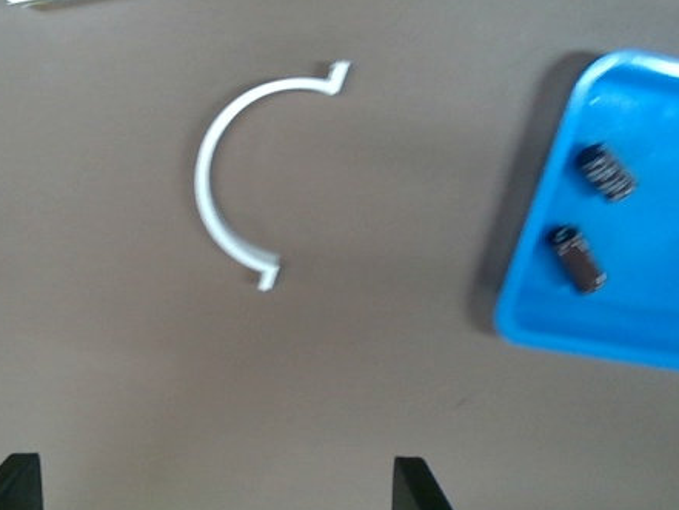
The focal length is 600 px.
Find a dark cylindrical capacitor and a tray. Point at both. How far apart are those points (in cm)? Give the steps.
Dark cylindrical capacitor: at (565, 239), depth: about 51.8 cm
Tray: at (665, 113), depth: about 51.0 cm
Offset in the image plane: about 13.7 cm
Depth offset = 51.8 - 51.0 = 0.8 cm
Straight-line distance = sqrt(offset in the image plane^2 + depth offset^2) = sqrt(13.7^2 + 0.8^2) = 13.7 cm
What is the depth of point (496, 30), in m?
0.482
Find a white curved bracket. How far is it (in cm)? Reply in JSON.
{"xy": [254, 256], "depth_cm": 51.7}
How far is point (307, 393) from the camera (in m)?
0.593
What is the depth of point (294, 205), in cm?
52.5
